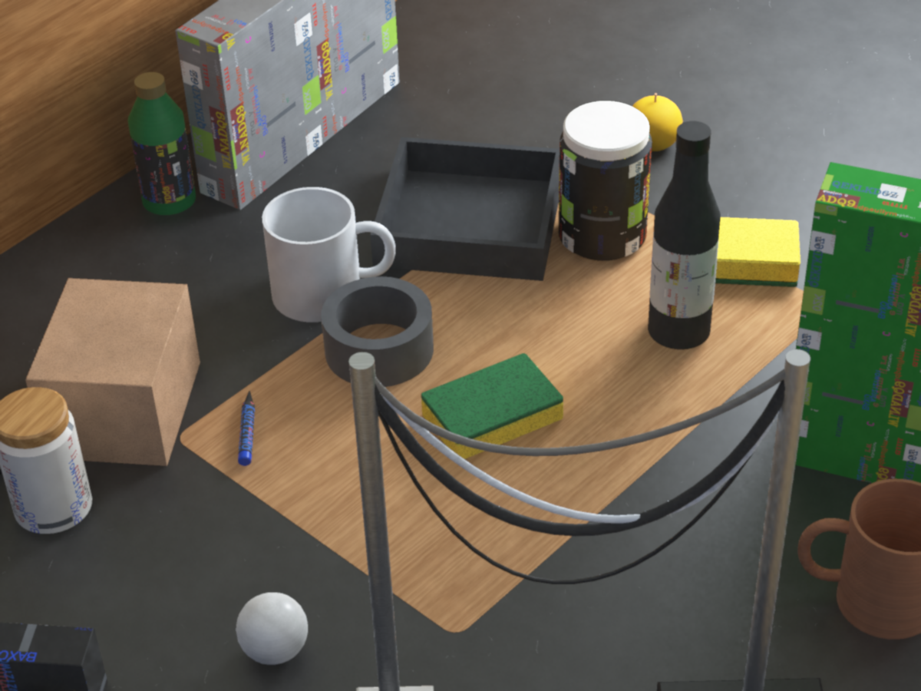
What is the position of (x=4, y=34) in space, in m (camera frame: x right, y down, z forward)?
(-0.436, -0.297, 1.725)

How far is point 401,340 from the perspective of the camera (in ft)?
5.44

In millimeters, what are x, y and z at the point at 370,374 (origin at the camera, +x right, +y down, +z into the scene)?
(-55, 18, 1108)

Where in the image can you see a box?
[278,84]

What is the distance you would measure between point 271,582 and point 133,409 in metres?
0.20

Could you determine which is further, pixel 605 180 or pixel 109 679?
pixel 605 180

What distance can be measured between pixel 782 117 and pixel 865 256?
1.959 feet

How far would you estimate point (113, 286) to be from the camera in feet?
5.40

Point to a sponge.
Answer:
(493, 404)

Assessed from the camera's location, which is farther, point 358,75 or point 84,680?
point 358,75

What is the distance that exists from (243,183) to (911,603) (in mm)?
825

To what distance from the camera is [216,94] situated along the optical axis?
179.8 centimetres

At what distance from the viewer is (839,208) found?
140.0 cm

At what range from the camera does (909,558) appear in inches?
54.44

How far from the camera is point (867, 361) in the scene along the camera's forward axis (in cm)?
148.8

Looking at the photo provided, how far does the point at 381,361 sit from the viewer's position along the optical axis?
1659 millimetres

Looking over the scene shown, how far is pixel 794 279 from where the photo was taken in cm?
176.5

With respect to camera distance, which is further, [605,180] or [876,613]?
[605,180]

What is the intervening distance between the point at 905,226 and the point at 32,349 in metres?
0.83
